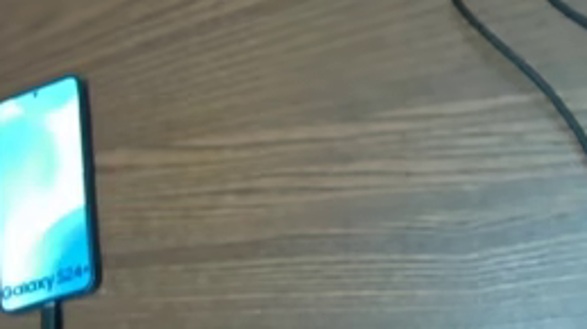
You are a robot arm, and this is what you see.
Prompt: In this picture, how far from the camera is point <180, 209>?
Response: Around 49.1 cm.

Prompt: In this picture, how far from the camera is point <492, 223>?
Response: Around 40.4 cm.

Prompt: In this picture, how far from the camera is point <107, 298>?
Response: Around 49.3 cm.

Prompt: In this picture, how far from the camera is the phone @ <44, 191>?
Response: Around 53.1 cm.

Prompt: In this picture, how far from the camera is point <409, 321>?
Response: Around 40.7 cm.

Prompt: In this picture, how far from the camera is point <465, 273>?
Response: Around 40.2 cm.

